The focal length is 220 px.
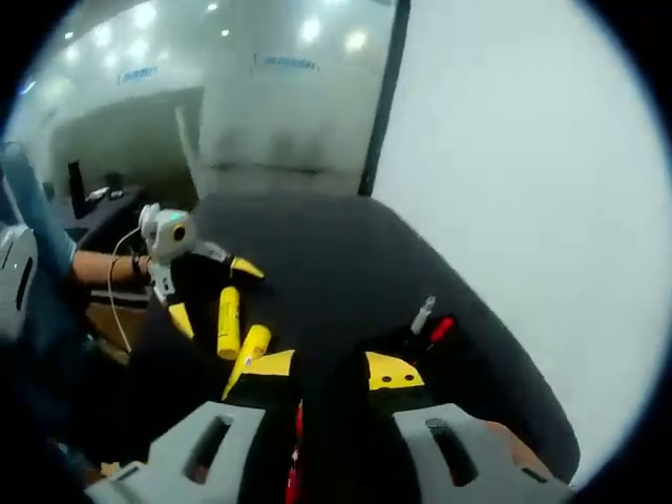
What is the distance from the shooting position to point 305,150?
86.0 centimetres

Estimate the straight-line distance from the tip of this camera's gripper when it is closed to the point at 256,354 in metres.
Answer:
0.157

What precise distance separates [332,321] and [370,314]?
0.069 m

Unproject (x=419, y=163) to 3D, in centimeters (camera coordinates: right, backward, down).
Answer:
(28.8, -66.6, -29.7)

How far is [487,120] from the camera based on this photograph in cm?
38.3

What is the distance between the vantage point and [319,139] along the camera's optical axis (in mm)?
845

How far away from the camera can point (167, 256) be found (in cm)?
25.4

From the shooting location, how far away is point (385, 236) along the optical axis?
0.636 m

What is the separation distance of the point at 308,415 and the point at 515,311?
45.9 cm

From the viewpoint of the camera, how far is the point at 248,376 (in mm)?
73

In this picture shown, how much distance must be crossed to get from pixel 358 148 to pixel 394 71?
0.406 meters

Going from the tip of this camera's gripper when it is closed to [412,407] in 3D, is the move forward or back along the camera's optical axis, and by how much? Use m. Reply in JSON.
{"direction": "back", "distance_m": 0.068}

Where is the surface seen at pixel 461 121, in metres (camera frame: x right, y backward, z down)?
(0.356, -0.466, -0.363)

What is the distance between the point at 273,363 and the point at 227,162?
926 millimetres

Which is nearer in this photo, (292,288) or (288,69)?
(292,288)

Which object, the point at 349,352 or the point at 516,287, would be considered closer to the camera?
the point at 349,352

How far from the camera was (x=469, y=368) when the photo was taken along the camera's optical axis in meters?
0.275

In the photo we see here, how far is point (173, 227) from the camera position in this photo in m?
0.244

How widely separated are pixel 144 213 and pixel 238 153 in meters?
0.666

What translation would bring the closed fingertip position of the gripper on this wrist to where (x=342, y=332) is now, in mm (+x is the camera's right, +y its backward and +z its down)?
(2, -187, 64)

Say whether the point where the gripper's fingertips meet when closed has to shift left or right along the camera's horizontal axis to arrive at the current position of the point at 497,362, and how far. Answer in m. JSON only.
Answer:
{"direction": "right", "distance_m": 0.283}

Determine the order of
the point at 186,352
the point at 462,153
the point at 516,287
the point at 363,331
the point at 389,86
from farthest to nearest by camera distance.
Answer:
the point at 389,86 → the point at 462,153 → the point at 516,287 → the point at 363,331 → the point at 186,352

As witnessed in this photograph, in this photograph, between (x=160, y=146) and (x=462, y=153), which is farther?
(x=160, y=146)

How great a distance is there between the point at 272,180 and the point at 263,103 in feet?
1.105

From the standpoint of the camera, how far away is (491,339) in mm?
332

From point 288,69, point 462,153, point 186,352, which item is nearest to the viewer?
point 186,352

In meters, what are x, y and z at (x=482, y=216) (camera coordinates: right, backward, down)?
(0.365, -0.453, -0.086)
